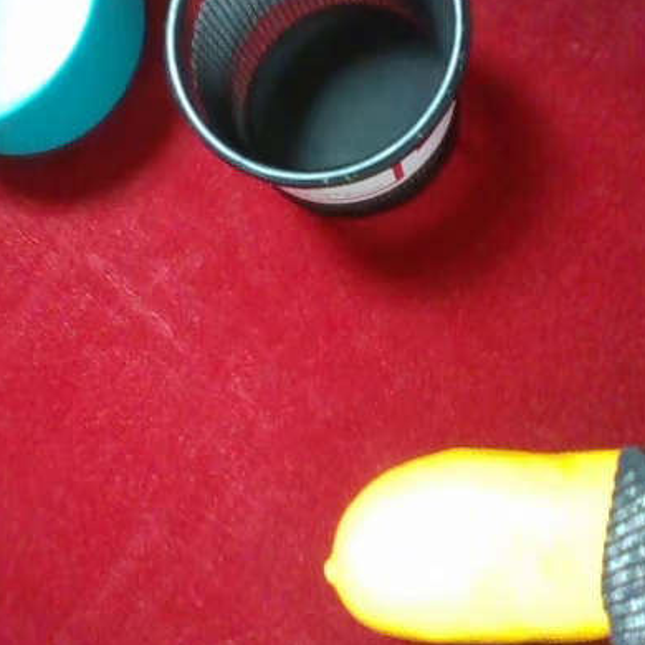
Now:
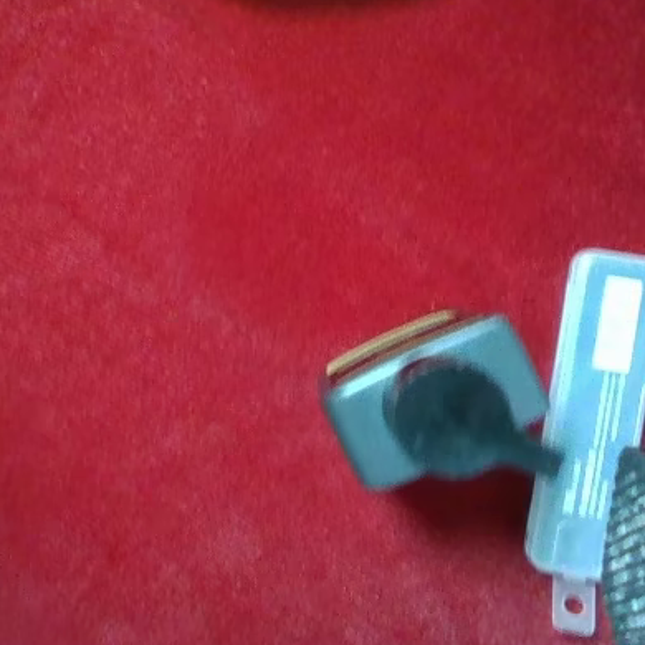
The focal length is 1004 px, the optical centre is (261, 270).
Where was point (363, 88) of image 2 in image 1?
out of view
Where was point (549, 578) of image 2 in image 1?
out of view
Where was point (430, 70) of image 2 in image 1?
out of view
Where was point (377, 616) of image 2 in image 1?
out of view
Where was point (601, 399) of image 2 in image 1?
out of view
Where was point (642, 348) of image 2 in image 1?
out of view
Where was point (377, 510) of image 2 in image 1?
out of view
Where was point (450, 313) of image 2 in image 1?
out of view
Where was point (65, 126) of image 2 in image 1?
out of view
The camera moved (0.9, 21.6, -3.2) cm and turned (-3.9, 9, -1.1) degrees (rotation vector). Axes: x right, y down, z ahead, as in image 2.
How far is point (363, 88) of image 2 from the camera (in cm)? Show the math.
In image 1: out of view, so can't triangulate
Depth ≈ 40.4 cm
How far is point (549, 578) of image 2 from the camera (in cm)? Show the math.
In image 1: out of view, so can't triangulate
Depth ≈ 40.2 cm
